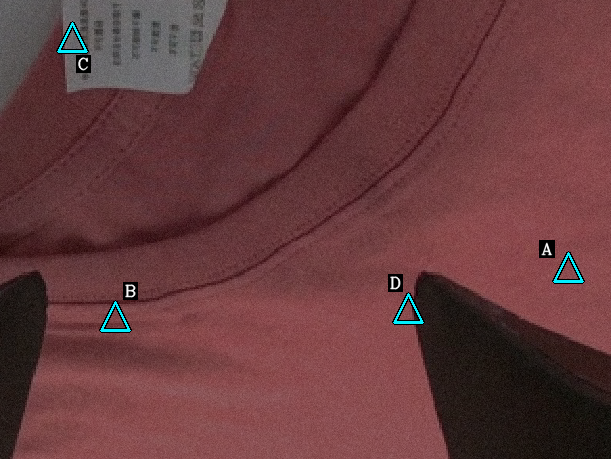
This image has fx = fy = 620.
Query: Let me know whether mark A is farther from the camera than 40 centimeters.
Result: no
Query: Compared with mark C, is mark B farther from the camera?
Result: yes
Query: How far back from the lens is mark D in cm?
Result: around 18.7 centimeters
